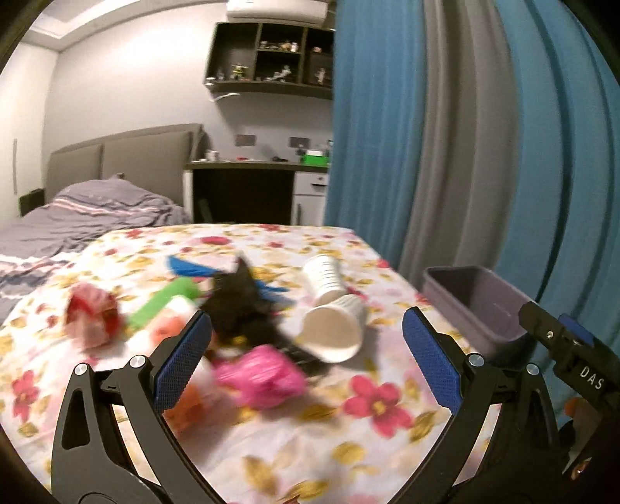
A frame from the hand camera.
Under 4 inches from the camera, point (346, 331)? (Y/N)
N.
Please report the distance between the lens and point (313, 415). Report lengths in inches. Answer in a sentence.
Point (313, 415) lies at roughly 7.2 inches from the camera.
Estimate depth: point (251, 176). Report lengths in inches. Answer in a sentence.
Point (251, 176) appears at a camera distance of 62.1 inches.
